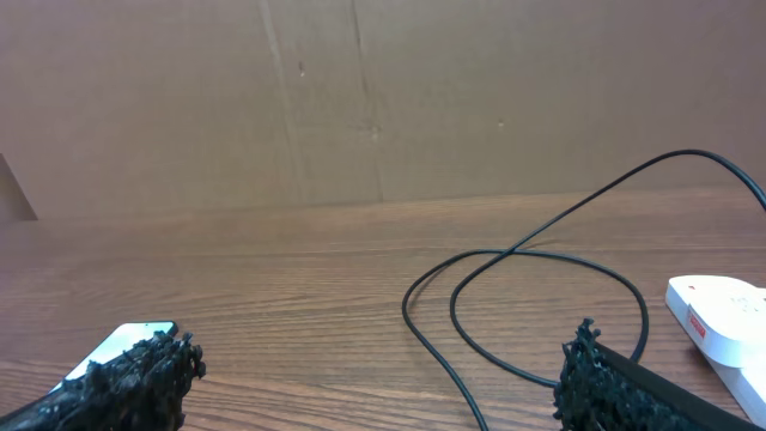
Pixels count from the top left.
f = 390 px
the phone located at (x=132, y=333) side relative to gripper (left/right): left
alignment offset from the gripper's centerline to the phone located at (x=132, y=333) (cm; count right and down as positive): -27.2, 22.3
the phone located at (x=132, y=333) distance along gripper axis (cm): 25.5
